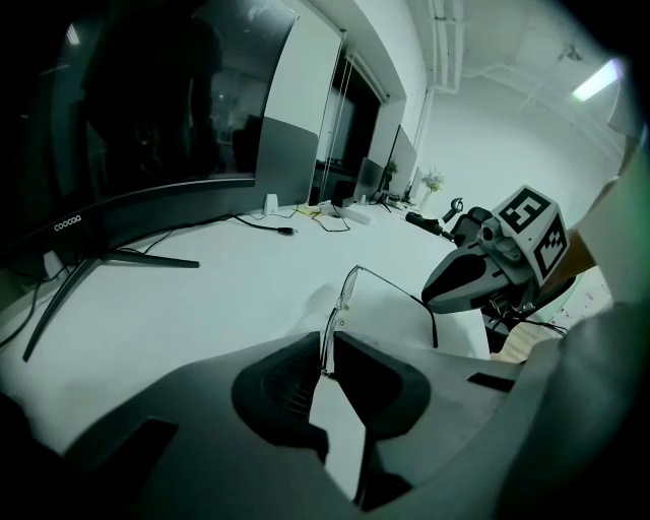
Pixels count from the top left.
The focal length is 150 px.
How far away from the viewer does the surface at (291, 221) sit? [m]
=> 0.420 m
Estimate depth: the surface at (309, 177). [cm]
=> 49.6 cm
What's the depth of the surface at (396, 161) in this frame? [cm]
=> 76.9 cm
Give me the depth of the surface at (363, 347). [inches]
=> 3.2 in
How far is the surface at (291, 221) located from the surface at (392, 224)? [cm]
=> 45.3 cm
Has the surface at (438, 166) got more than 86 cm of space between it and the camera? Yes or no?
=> yes
